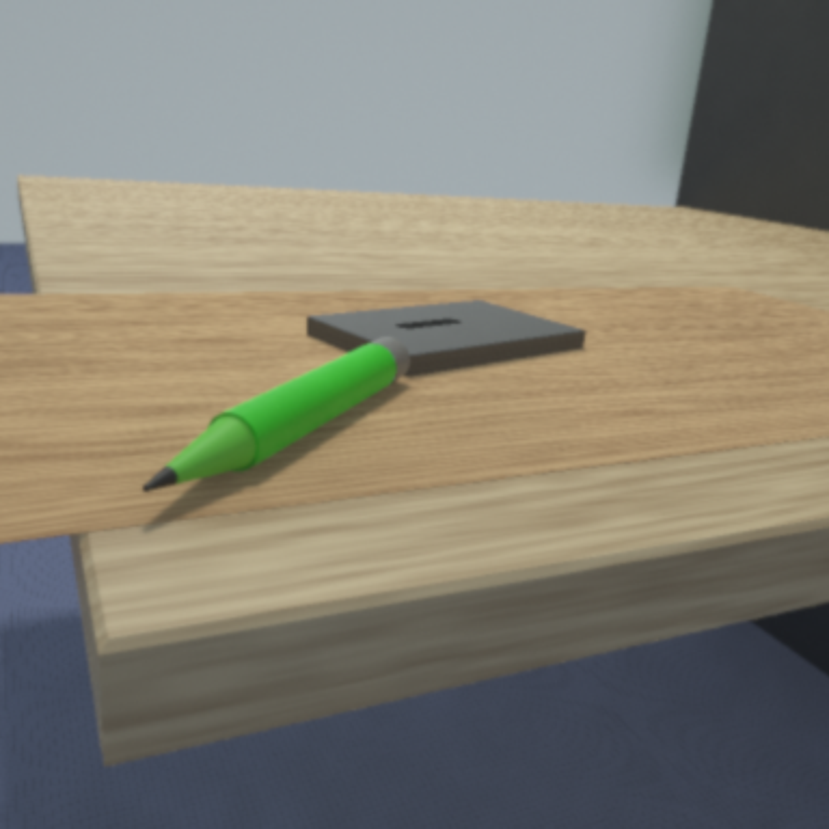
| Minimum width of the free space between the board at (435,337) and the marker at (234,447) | 0.7 centimeters |
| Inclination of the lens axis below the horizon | 19° |
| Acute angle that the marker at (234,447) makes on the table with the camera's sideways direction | 68° |
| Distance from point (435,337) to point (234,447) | 15.9 centimeters |
